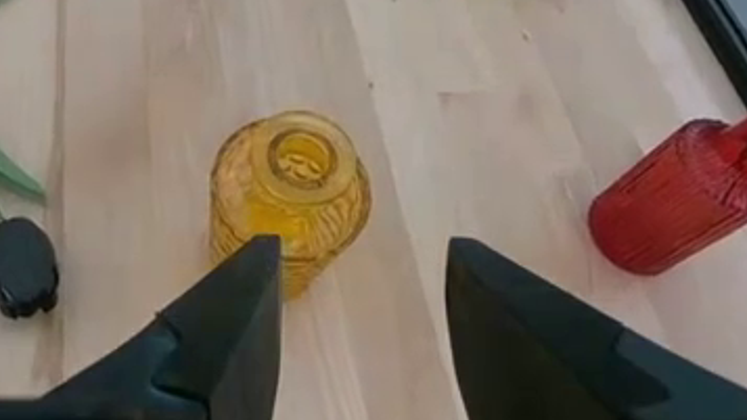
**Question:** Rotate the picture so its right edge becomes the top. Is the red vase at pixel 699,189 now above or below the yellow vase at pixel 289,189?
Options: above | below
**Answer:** above

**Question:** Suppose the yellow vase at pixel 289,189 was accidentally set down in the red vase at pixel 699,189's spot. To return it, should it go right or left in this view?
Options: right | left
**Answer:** left

